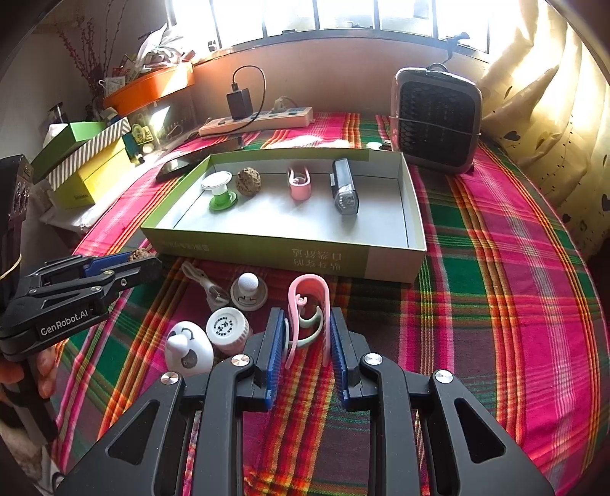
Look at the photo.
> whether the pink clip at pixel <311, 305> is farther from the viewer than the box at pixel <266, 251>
No
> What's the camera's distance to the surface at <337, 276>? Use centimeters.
16.8 centimeters
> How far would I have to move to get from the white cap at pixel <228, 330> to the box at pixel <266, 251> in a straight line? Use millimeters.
61 millimeters
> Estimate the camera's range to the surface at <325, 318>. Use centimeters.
11.6 centimeters
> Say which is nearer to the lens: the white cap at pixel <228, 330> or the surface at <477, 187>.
The white cap at pixel <228, 330>
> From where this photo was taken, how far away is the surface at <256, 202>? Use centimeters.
24.3 centimeters
